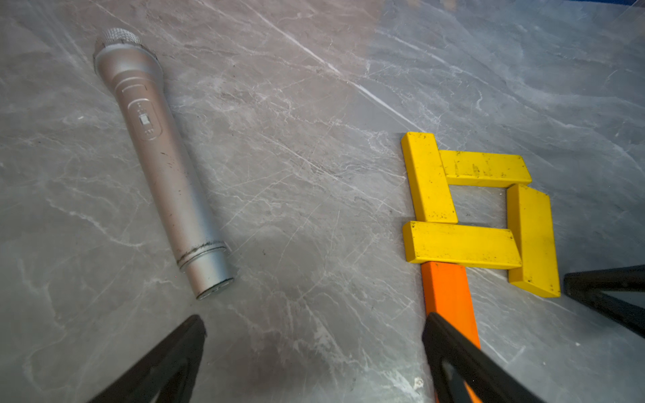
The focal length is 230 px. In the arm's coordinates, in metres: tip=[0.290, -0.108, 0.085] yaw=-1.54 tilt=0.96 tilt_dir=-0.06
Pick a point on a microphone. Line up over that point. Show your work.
Microphone: at (126, 64)
Where the gripper would land: (301, 325)
Error right in the picture ≈ -0.154 m
Error up in the picture ≈ 0.177 m
Picture right, in the arm's axes = (cos(yaw), sin(yaw)) = (cos(-1.54), sin(-1.54)) = (0.031, -1.000)
Picture up, in the arm's axes = (-sin(yaw), cos(yaw)) = (1.000, 0.031)
Move = error right · picture right + error up · picture up = -0.154 · (0.031, -1.000) + 0.177 · (1.000, 0.031) = (0.172, 0.159) m
Goal = tip + move = (0.290, -0.108) + (0.172, 0.159) = (0.462, 0.051) m
Length of the move = √(0.172² + 0.159²) = 0.234 m
Lined up before the move (within 0.02 m)? 0.234 ≥ 0.02, so no
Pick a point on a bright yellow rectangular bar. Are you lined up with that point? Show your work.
Bright yellow rectangular bar: at (536, 277)
Where the gripper would land: (301, 325)
Error right in the picture ≈ 0.184 m
Error up in the picture ≈ 0.031 m
Picture right, in the arm's axes = (cos(yaw), sin(yaw)) = (cos(-1.54), sin(-1.54)) = (0.031, -1.000)
Picture up, in the arm's axes = (-sin(yaw), cos(yaw)) = (1.000, 0.031)
Move = error right · picture right + error up · picture up = 0.184 · (0.031, -1.000) + 0.031 · (1.000, 0.031) = (0.037, -0.183) m
Goal = tip + move = (0.290, -0.108) + (0.037, -0.183) = (0.327, -0.291) m
Length of the move = √(0.037² + (-0.183)²) = 0.187 m
Lined up (within 0.02 m)? 0.187 ≥ 0.02, so no
